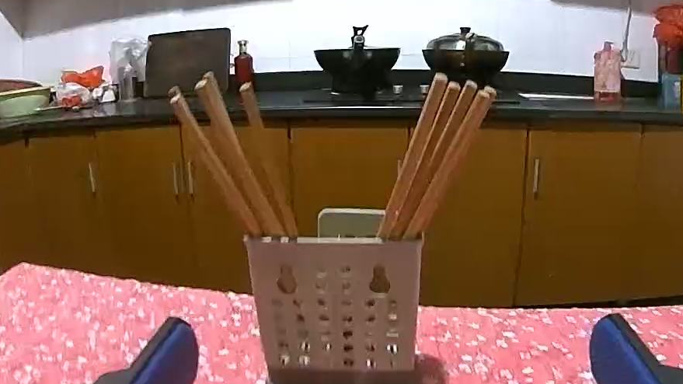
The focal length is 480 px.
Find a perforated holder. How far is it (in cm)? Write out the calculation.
Location: (339, 301)
Endpoints: (258, 315), (416, 315)
Apparent span = 416 − 258 = 158 px
Actual span ≈ 12.6 cm
Distance = focal length × actual span / apparent span = 480 × 12.6 / 158 = 38.3 cm
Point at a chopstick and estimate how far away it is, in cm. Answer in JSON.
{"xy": [433, 102], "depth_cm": 28.0}
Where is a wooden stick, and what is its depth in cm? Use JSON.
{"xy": [200, 141], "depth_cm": 29.0}
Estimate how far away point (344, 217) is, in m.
0.40
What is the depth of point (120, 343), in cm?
41.7
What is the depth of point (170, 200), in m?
1.53
